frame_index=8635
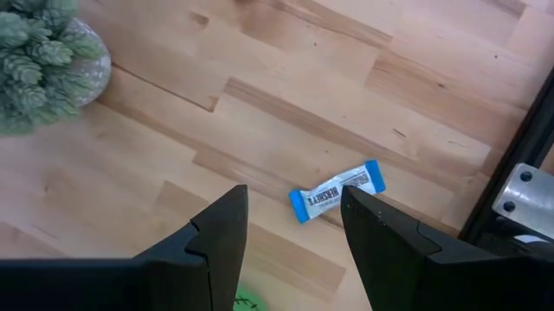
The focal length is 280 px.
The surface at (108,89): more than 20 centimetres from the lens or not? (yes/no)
Yes
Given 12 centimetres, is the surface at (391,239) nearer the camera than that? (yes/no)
Yes
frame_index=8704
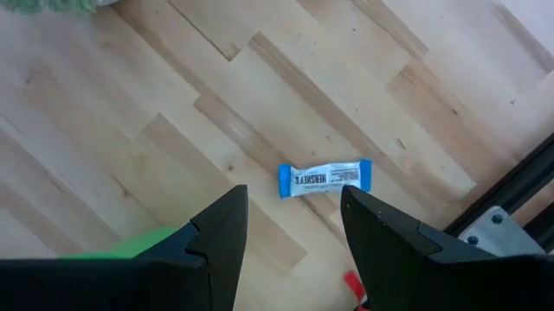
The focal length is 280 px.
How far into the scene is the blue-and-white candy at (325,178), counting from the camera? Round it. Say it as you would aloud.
Twenty-eight centimetres
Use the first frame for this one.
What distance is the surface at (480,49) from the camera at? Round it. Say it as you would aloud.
Twenty-seven centimetres
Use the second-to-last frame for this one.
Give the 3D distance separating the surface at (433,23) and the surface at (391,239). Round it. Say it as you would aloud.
Twenty-eight centimetres
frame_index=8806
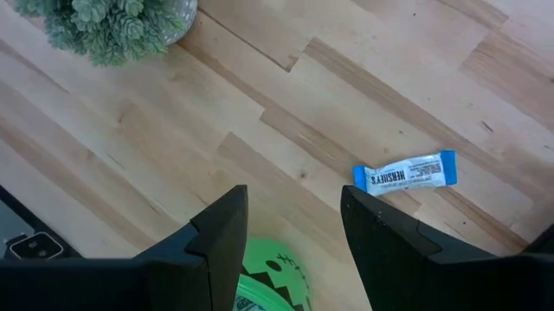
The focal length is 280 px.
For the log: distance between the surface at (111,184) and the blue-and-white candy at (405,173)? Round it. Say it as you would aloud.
Thirty-five centimetres
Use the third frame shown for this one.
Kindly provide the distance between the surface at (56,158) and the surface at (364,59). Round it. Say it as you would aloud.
Forty-one centimetres
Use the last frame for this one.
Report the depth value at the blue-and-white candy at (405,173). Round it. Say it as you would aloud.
Twenty-six centimetres
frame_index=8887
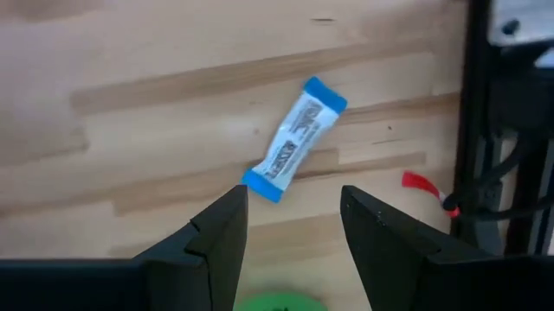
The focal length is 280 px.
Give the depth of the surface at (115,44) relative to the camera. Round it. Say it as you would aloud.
Nineteen centimetres
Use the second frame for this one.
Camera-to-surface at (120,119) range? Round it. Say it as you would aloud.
Thirty centimetres
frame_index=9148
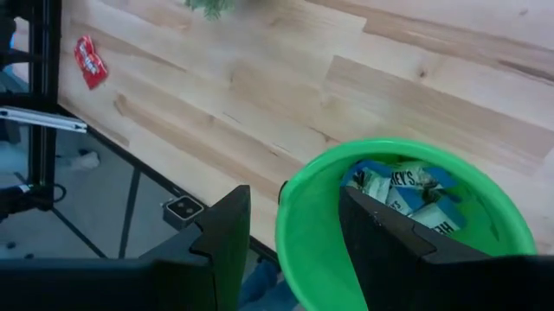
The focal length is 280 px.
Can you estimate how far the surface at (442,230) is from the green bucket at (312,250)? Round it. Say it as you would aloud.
Twelve centimetres
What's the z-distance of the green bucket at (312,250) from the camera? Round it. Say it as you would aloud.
Twenty-seven centimetres
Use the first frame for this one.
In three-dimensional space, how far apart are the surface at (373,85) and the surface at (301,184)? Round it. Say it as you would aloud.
Twelve centimetres
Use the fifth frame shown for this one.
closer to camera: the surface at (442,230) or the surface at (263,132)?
The surface at (442,230)
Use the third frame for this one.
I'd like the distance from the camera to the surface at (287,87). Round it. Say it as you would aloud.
Twenty-nine centimetres
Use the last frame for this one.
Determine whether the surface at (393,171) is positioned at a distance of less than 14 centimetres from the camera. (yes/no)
No
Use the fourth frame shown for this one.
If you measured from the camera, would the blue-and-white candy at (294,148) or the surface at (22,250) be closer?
The blue-and-white candy at (294,148)
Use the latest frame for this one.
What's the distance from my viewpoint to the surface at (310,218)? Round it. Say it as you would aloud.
Twenty-seven centimetres
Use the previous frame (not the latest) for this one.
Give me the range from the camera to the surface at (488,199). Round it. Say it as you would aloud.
Twenty-two centimetres
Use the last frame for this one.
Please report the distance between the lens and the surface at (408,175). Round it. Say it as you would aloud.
Twenty-six centimetres
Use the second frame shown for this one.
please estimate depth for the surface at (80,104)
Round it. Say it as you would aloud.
Thirty centimetres
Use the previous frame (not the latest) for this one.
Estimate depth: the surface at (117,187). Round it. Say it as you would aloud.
Twenty-two centimetres
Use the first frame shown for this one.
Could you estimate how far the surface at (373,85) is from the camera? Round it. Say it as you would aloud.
Twenty-eight centimetres
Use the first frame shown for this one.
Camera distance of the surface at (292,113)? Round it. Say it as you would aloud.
Twenty-nine centimetres
